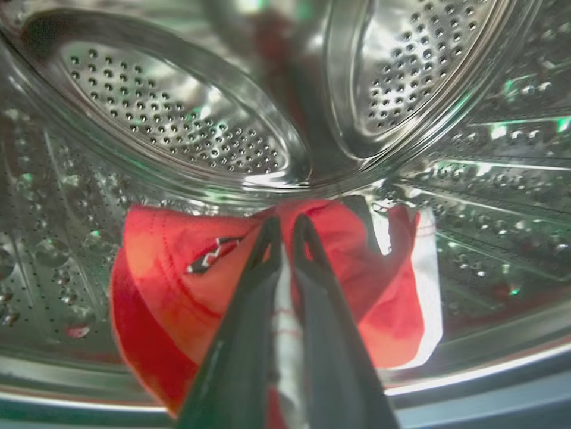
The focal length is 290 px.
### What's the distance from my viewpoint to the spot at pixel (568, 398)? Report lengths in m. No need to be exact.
about 0.13 m

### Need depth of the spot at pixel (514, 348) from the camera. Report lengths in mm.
about 159 mm

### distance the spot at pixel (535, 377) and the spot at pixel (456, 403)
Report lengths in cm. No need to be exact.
about 4 cm

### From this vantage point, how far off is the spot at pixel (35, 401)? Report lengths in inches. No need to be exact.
about 5 in

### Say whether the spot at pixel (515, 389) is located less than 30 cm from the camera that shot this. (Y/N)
Y

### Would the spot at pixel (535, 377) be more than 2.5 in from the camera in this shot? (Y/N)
Y

